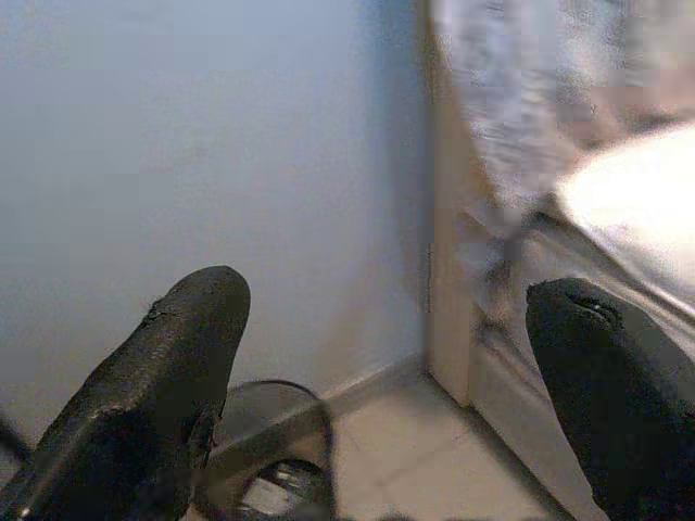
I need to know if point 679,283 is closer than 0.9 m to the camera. yes
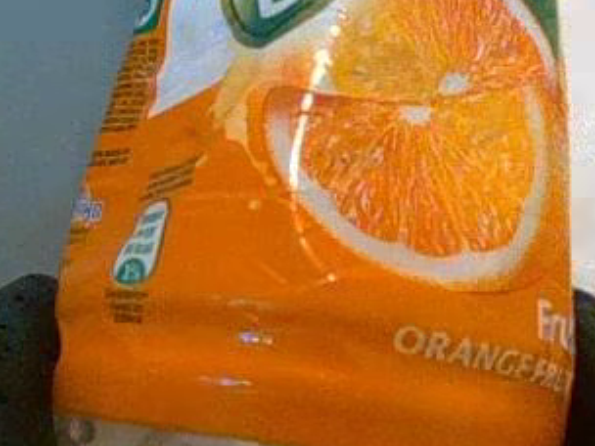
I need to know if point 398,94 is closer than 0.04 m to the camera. no
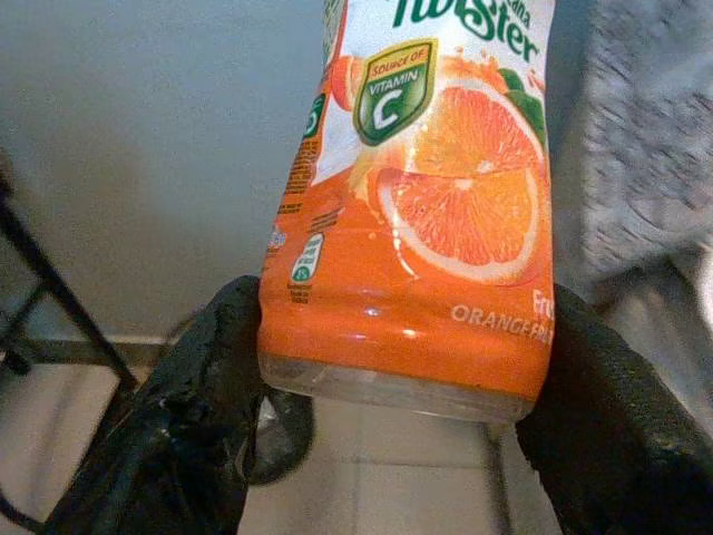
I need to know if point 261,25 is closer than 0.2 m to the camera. no
